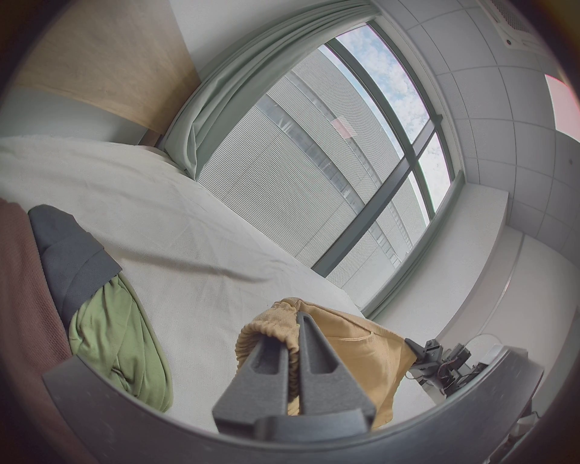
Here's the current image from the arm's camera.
If you stretched a string from the spot at <286, 247> straight to the spot at <404, 299>, how long would it be in feet? No need to be exact. Digits only. 5
The spot at <404, 299> is how far from the camera in feet? No need to be exact. Digits only. 5
quick check: the spot at <299, 123> or the spot at <350, 194> closer to cam? spot at <299, 123>
Distance of the spot at <315, 193> from the lens in feet? No need to be exact. Digits only. 4
In this picture, how far from the camera is the spot at <286, 247> in feet? No need to be exact. Digits only. 4
Camera-wise, the spot at <166, 305> or the spot at <327, 278>, which is closer? spot at <166, 305>
distance from the spot at <315, 193> to the spot at <166, 305> in feet? No need to be exact. Digits only. 4
